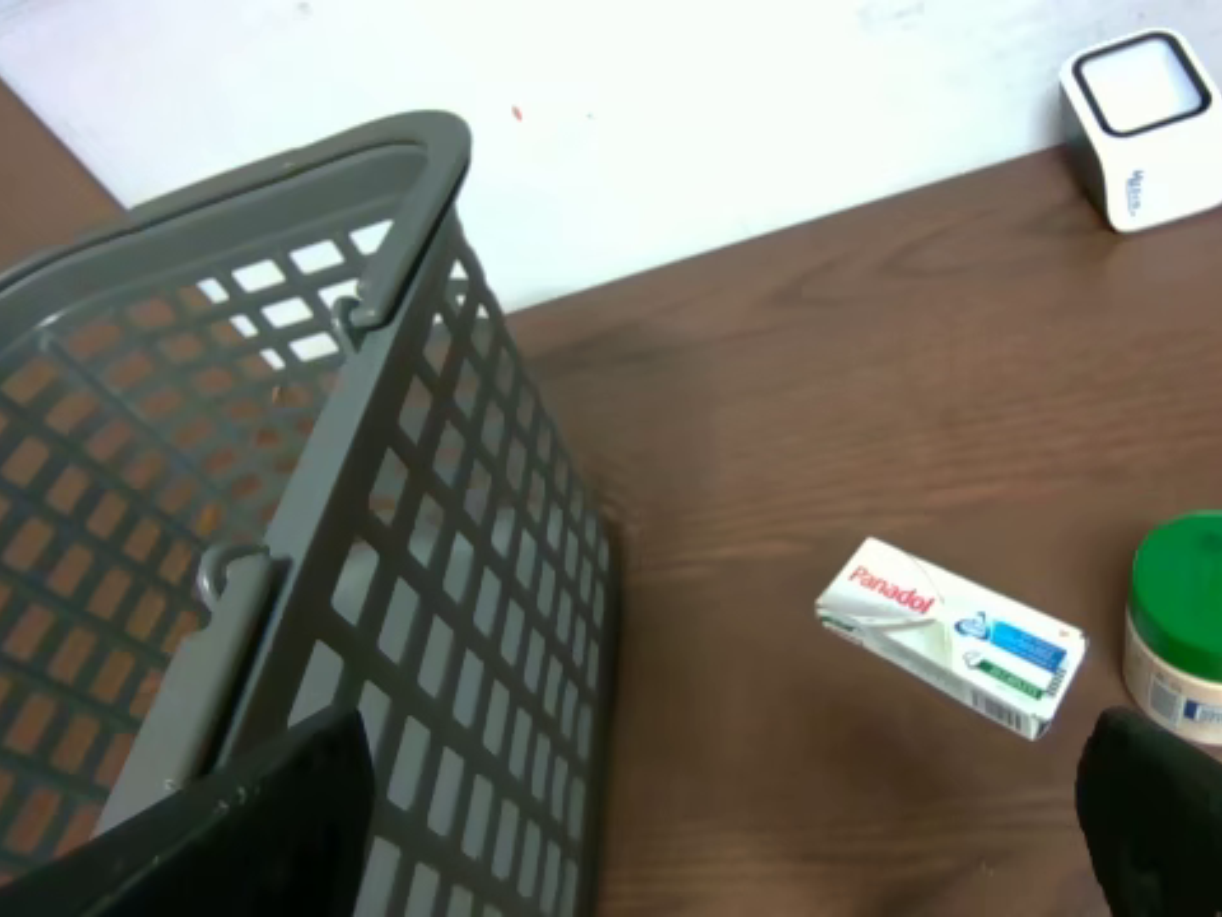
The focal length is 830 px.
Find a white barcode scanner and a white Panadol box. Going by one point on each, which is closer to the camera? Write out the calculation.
White barcode scanner: at (1154, 131), depth ≈ 54.0 cm
White Panadol box: at (961, 635), depth ≈ 38.8 cm
Compare the depths: 38.8 < 54.0
Closer to the camera: white Panadol box
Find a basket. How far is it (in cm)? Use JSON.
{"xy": [238, 454], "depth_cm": 47.3}
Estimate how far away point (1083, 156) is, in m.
0.593
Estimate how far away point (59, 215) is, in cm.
62.6
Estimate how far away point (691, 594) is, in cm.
48.8
